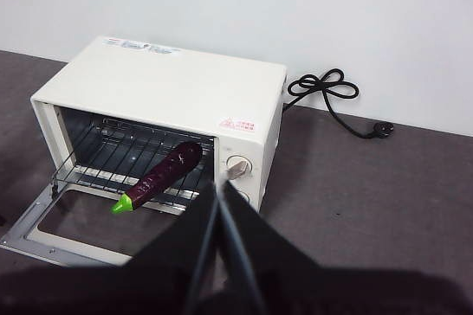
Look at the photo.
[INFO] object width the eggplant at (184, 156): 3.5 cm
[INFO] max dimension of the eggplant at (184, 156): 15.4 cm
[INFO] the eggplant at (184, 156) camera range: 60.6 cm
